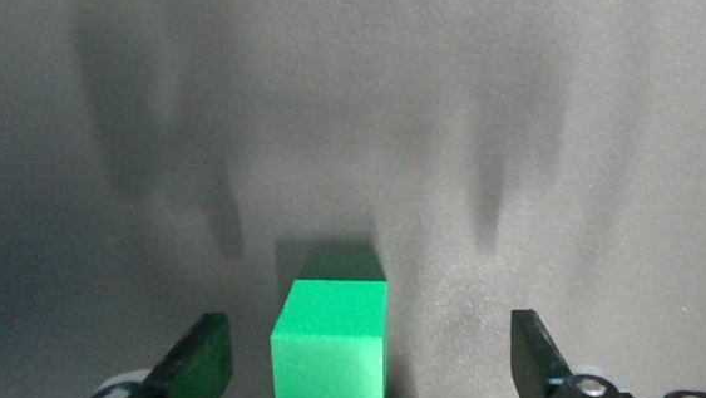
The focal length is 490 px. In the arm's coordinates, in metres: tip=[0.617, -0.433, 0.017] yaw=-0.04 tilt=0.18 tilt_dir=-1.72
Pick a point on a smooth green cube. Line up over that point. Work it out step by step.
Smooth green cube: at (329, 368)
Going straight down, the gripper lands at: (372, 343)
Offset right in the picture ≈ -0.011 m
Offset up in the picture ≈ 0.004 m
Picture right, in the arm's axes = (cos(yaw), sin(yaw)) = (cos(-0.04), sin(-0.04)) = (0.999, -0.040)
Picture up, in the arm's axes = (-sin(yaw), cos(yaw)) = (0.040, 0.999)
Move = offset right * picture right + offset up * picture up = -0.011 * (0.999, -0.040) + 0.004 * (0.040, 0.999) = (-0.011, 0.004) m
Goal = tip + move = (0.617, -0.433) + (-0.011, 0.004) = (0.606, -0.429) m
Distance to move = sqrt((-0.011)^2 + 0.004^2) = 0.012 m
Lined up before moving (within 0.02 m)? 0.012 < 0.02, so yes
